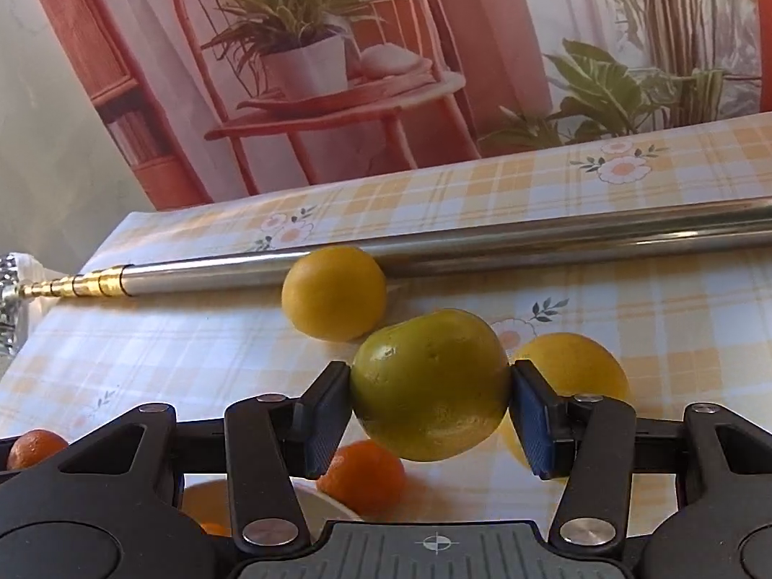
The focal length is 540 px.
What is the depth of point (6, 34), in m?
0.909
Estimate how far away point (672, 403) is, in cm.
22.0
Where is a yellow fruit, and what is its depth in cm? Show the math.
Pixel: (428, 380)
Opposite edges: (356, 413), (507, 361)
Size in the image = √((507 − 356)² + (413 − 361)²) = 160 px
Real size ≈ 4.1 cm
Depth = focal length × real size ÷ size in the image = 540 × 4.1 ÷ 160 = 13.8 cm
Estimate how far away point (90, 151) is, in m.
1.138
